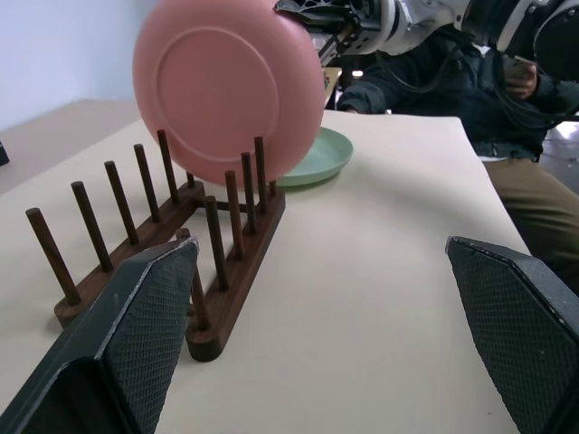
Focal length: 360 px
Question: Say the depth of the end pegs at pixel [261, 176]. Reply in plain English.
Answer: In this image, the depth of the end pegs at pixel [261, 176] is roughly 341 millimetres.

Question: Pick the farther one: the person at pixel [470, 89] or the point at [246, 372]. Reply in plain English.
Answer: Seen from the camera, of the person at pixel [470, 89] and the point at [246, 372] the further one is the person at pixel [470, 89].

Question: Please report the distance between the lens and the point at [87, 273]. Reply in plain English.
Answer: The z-distance from the camera to the point at [87, 273] is 300 millimetres.

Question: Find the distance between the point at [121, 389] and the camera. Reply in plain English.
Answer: The depth of the point at [121, 389] is 60 millimetres.

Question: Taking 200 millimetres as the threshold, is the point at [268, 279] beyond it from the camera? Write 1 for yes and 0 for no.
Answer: 1

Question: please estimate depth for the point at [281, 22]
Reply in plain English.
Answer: The camera is separated from the point at [281, 22] by 289 millimetres.

